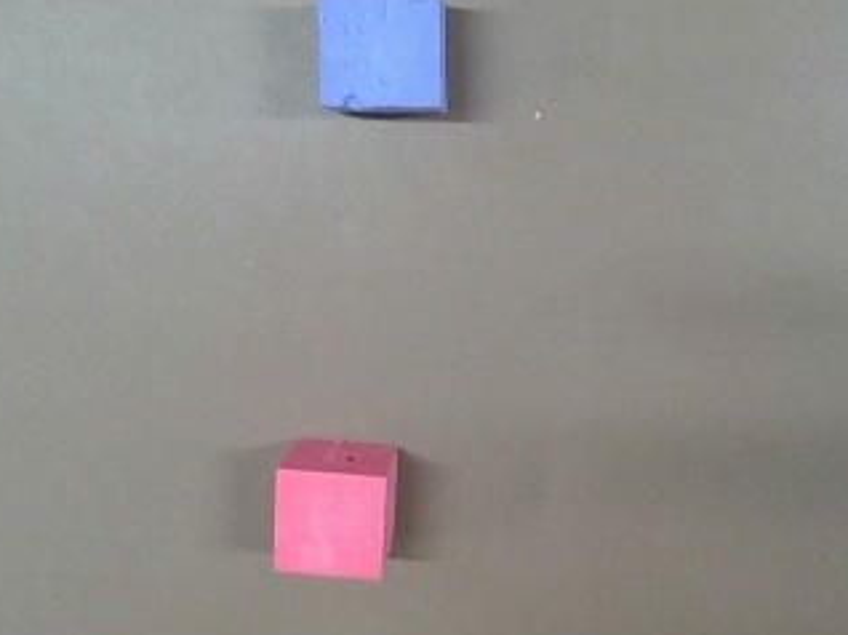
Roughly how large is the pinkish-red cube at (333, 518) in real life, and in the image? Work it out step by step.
Physical span: about 7.7 cm
Edges: (328, 576), (340, 440)
Span in pixels = sqrt((340 - 328)^2 + (576 - 440)^2) = 137 px
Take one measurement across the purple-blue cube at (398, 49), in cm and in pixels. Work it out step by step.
Physical span: about 6.1 cm
Edges: (321, 49), (444, 49)
Span in pixels = 444 - 321 = 123 px
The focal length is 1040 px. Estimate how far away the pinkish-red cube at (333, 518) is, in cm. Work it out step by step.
Depth = focal length * physical span / span in pixels = 1040 * 7.7 / 137 = 58.5 cm
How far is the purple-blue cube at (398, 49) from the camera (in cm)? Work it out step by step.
Depth = focal length * physical span / span in pixels = 1040 * 6.1 / 123 = 51.6 cm
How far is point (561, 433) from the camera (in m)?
0.608
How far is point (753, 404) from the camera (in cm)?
60.3
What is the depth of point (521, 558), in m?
0.622
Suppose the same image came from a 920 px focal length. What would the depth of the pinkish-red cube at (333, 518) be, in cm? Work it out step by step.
Depth = focal length * physical span / span in pixels = 920 * 7.7 / 137 = 51.7 cm
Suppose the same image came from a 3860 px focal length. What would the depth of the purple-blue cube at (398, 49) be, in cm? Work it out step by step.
Depth = focal length * physical span / span in pixels = 3860 * 6.1 / 123 = 191.4 cm
